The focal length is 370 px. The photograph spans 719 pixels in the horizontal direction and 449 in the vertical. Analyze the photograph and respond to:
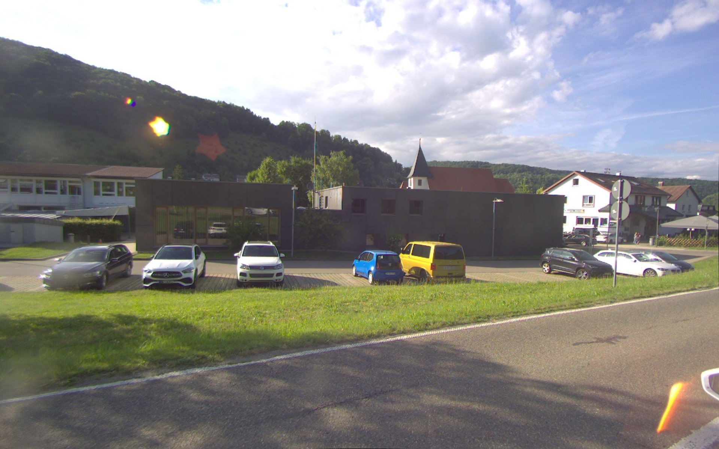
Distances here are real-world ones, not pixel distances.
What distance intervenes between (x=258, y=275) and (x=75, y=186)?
127 ft

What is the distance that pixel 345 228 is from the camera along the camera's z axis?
2743 centimetres

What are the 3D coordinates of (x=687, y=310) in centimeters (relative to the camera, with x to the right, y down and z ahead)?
(615, 151, 697)

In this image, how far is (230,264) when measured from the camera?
68.9 ft

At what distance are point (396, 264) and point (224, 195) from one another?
1563cm

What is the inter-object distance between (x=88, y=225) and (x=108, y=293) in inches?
1065

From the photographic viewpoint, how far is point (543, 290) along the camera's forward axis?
9.90m

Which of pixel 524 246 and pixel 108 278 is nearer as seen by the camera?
pixel 108 278

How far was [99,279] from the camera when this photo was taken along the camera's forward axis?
13911 millimetres

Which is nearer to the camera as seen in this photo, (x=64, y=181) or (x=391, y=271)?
(x=391, y=271)

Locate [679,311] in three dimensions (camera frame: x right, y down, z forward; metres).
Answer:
(5.87, 1.50, 6.83)

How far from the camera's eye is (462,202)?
32767 mm

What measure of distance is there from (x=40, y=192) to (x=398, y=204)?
39473 millimetres

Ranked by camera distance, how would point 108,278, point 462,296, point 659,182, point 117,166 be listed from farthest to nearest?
point 659,182 → point 117,166 → point 108,278 → point 462,296

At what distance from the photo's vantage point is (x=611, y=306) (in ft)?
23.3

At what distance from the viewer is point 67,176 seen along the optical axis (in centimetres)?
4079

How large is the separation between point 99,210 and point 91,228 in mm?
3464

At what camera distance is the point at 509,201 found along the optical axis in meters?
34.2

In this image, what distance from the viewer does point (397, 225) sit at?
29493mm

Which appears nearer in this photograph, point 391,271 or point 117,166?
point 391,271

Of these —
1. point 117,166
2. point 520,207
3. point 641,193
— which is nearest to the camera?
point 520,207

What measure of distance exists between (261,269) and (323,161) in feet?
188

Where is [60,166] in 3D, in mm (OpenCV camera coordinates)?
(-35291, -6836, 43088)
